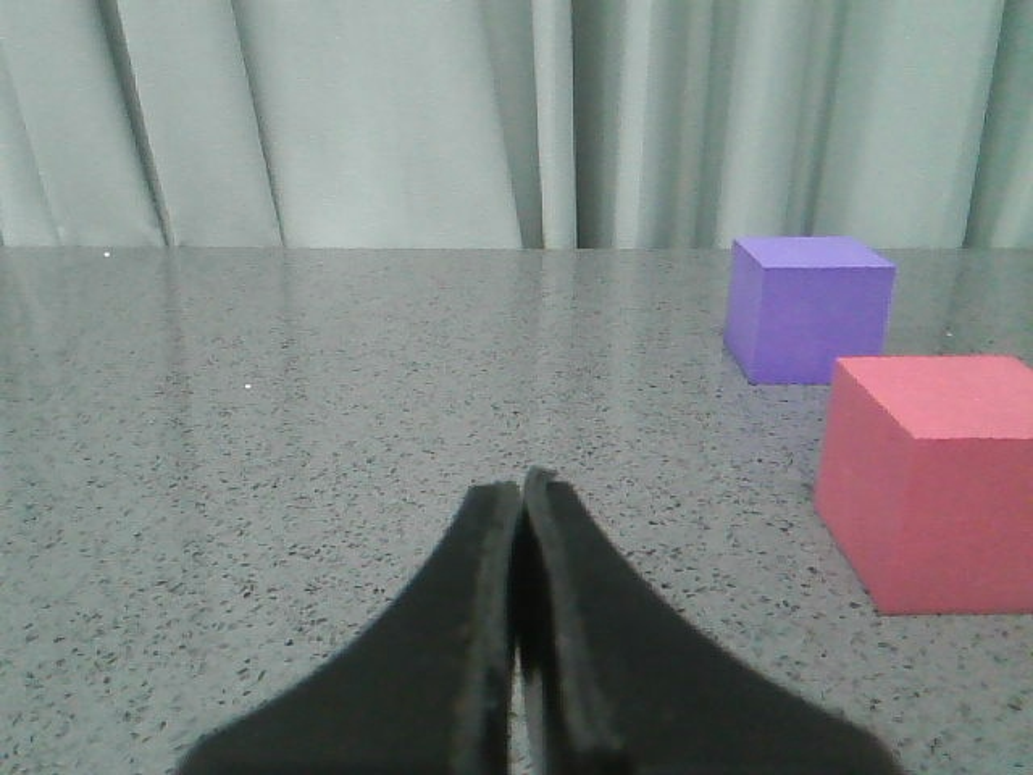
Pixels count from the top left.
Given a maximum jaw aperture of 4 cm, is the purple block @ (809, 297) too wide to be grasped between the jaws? Yep.
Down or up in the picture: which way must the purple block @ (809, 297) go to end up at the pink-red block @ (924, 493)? Down.
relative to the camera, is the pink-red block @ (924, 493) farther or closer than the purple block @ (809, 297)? Closer.
